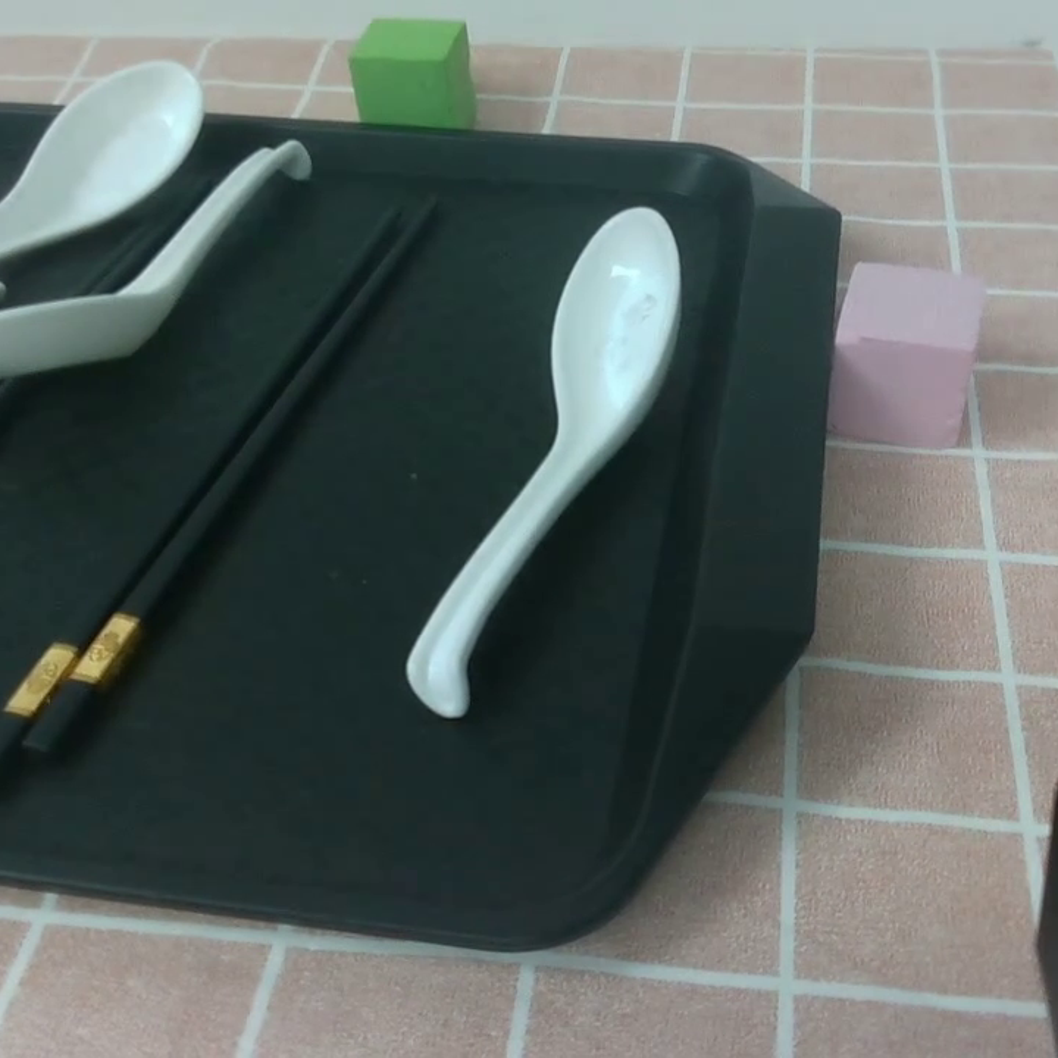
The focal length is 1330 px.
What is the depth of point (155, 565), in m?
0.339
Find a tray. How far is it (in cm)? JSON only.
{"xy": [271, 795], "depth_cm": 29.2}
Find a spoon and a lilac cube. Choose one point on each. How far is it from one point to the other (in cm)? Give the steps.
Spoon: pixel (617, 310), depth ≈ 38.4 cm
Lilac cube: pixel (911, 306), depth ≈ 36.8 cm
Offset across the image ≈ 8.1 cm
Depth offset = 38.4 − 36.8 = 1.6 cm
Distance = √(offset across the image² + depth offset²) = √(8.1² + 1.6²) = 8.3 cm
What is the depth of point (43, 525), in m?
0.354
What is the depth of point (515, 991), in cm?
25.9
